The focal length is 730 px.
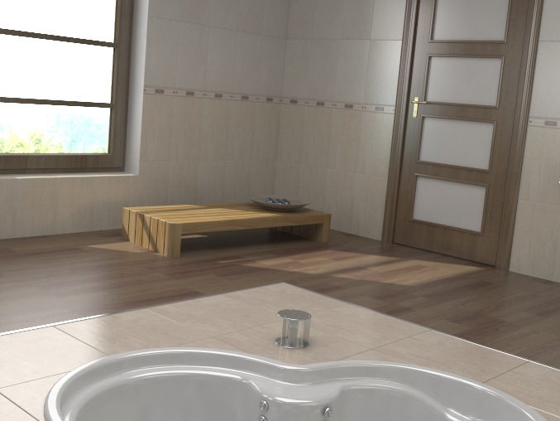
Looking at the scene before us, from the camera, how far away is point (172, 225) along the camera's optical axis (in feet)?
15.2

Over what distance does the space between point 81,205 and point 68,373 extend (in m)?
2.69

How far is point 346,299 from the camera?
4049 millimetres

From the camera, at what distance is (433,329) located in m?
3.64

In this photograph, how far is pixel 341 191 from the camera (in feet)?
20.1

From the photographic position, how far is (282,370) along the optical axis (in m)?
2.92

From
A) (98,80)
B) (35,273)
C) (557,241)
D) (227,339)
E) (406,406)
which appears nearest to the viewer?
(406,406)

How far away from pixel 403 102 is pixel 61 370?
370 centimetres

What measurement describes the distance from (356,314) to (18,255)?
2.07m

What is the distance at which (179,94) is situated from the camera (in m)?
5.66

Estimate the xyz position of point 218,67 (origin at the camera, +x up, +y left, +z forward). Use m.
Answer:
(1.16, 0.50, 5.91)

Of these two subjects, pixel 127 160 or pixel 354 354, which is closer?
pixel 354 354

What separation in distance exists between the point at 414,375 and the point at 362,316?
0.74 m

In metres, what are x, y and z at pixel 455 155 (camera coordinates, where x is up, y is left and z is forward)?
(0.40, -1.29, 5.42)

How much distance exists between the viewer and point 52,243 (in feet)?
15.7

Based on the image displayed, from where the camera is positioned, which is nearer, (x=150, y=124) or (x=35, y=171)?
(x=35, y=171)

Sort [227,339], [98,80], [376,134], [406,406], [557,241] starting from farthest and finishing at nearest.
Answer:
[376,134], [98,80], [557,241], [227,339], [406,406]

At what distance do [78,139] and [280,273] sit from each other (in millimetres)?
1886

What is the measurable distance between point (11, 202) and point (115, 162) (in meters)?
0.96

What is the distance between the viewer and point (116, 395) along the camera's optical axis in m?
2.79

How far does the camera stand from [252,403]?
287 centimetres

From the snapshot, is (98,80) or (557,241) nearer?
(557,241)

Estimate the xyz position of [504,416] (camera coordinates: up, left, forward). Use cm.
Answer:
(-77, -84, 280)
